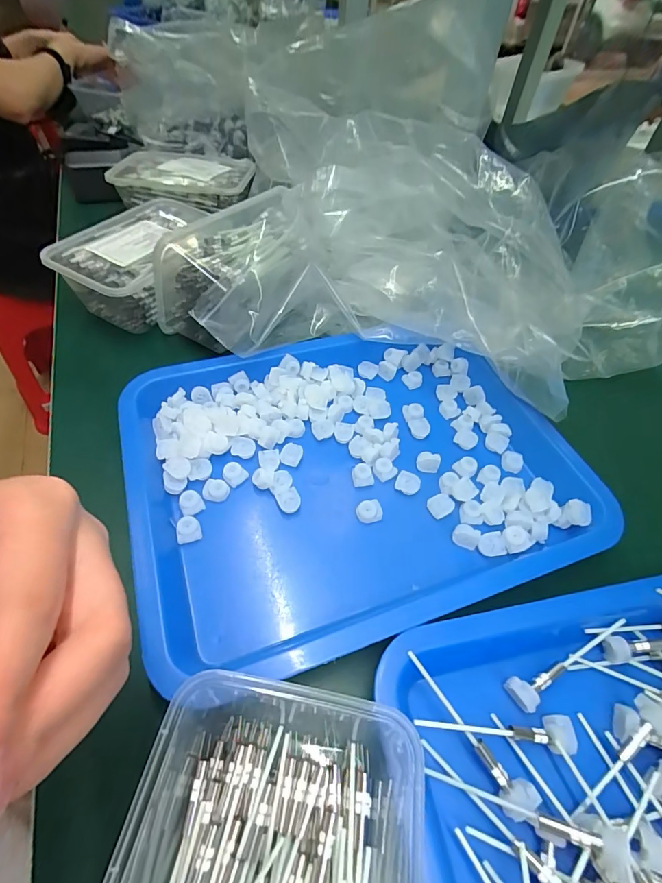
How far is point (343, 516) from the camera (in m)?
0.316
